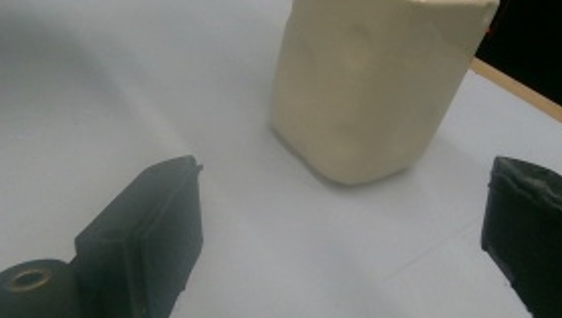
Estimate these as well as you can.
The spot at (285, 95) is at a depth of 24 centimetres.
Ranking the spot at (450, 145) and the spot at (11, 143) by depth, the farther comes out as the spot at (450, 145).
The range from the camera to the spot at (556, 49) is 144 centimetres.
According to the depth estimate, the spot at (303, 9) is 21 centimetres from the camera.
